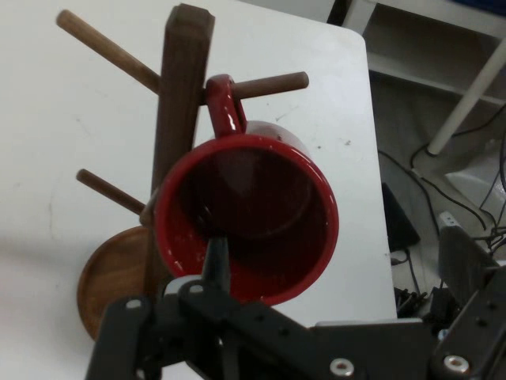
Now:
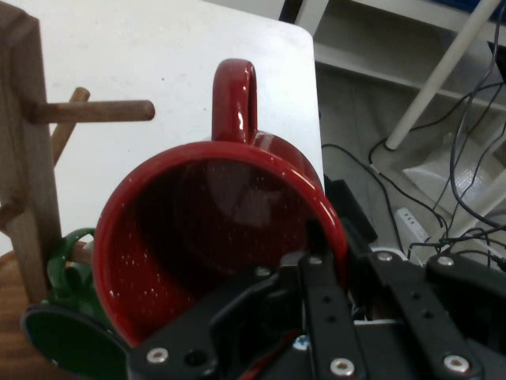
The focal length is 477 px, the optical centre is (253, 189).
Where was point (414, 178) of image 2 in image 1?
[457, 183]
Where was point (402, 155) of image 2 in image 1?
[443, 161]
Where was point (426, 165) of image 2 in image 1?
[469, 170]
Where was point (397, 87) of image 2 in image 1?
[438, 94]
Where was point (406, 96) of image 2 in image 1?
[448, 103]
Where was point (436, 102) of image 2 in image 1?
[479, 108]
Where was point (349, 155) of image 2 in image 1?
[390, 159]
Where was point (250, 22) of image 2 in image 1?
[305, 27]
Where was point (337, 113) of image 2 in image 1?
[379, 119]
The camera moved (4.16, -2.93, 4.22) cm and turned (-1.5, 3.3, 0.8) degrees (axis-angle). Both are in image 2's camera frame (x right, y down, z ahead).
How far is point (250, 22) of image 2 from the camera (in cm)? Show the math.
Same point in image 1: (305, 27)
Lens distortion: small
Without the rotation = (305, 27) rotated by (1.5, -3.3, -0.8) degrees = (275, 13)
Shift in x = 275 - 250 = 25 px
Pixels from centre = 275 - 253 = 22 px
Depth = (focal length × move right - pixels from centre × move ahead) / shift = (477 × 4.16 - 22 × 4.22) / 25 = (1984.32 - 92.84) / 25 = 1891.48 / 25 = 75.7 cm
